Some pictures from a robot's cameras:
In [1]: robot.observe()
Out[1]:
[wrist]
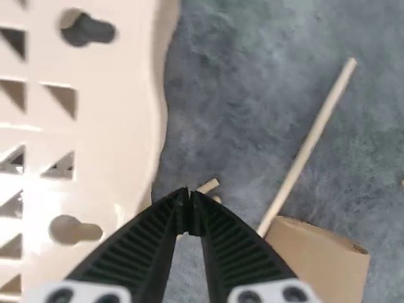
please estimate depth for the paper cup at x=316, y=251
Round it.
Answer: ~15 cm
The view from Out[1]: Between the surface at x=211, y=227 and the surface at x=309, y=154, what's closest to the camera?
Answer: the surface at x=211, y=227
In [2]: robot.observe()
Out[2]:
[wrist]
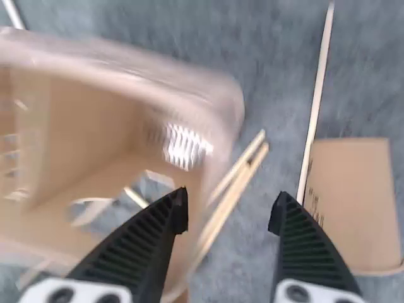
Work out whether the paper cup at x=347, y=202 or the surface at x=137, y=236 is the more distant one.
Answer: the paper cup at x=347, y=202
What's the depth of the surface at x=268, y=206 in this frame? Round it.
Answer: ~26 cm
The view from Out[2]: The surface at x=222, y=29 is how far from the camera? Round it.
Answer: ~23 cm
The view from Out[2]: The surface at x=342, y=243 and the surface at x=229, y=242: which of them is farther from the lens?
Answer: the surface at x=229, y=242
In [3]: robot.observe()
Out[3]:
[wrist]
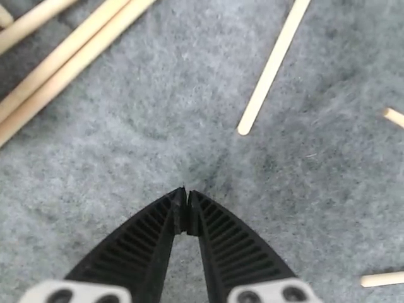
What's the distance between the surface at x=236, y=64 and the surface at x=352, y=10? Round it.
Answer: ~6 cm
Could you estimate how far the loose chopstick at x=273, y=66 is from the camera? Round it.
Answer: ~13 cm
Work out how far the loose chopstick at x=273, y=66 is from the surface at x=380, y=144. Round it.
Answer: ~7 cm
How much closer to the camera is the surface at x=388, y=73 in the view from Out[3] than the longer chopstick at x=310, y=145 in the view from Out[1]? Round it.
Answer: 4 cm
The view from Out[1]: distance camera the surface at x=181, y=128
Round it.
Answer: ~17 cm
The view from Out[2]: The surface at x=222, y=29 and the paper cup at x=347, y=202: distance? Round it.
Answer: ~16 cm
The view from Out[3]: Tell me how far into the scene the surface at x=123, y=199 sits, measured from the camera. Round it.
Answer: ~13 cm
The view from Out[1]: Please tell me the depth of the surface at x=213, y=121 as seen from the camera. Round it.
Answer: ~17 cm
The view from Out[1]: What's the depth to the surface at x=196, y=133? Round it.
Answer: ~17 cm
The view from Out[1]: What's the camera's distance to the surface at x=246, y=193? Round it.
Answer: ~18 cm
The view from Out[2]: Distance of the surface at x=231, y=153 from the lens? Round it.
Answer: ~25 cm
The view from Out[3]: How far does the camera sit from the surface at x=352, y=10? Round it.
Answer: ~13 cm
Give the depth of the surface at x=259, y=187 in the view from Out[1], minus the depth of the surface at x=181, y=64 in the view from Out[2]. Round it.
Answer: -6 cm
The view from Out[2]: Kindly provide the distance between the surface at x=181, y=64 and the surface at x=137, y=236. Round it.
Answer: ~18 cm
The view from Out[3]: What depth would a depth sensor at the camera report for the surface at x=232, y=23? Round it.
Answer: ~12 cm
